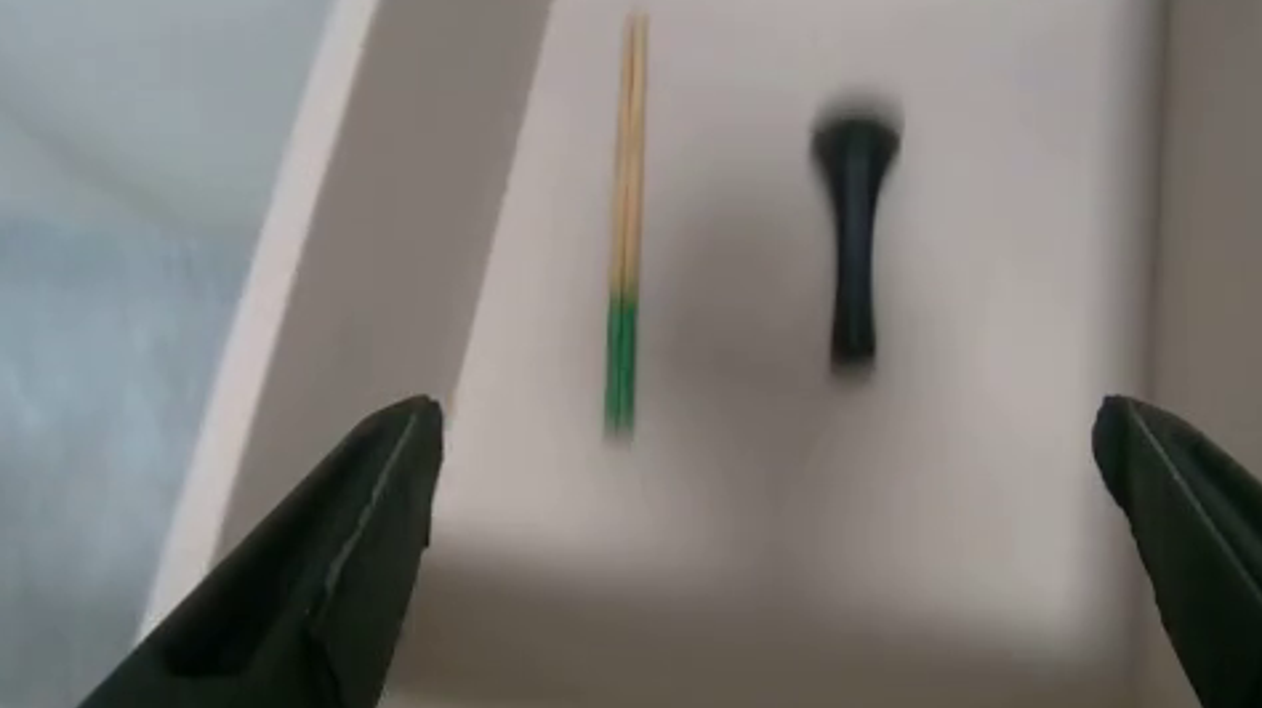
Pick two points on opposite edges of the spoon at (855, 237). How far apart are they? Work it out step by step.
True size: about 13.8 cm
Edge pixels: (855, 107), (855, 365)
Size in pixels = 365 - 107 = 258 px
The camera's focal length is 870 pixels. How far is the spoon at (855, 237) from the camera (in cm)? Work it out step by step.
Distance = focal length * true size / size in pixels = 870 * 13.8 / 258 = 46.5 cm
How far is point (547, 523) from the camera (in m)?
0.43
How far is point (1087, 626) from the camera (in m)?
0.39
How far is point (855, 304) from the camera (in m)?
0.44
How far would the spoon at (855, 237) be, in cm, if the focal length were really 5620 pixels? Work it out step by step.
Distance = focal length * true size / size in pixels = 5620 * 13.8 / 258 = 300.6 cm
